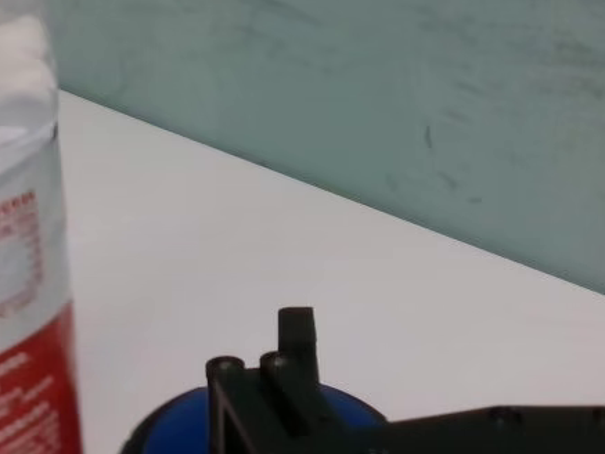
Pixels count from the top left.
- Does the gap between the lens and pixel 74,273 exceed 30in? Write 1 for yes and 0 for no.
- 0
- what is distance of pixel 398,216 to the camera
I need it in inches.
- Approx. 17.7in.
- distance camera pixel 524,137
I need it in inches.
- Approx. 15.1in.
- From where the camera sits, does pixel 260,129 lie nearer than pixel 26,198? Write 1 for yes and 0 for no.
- 0
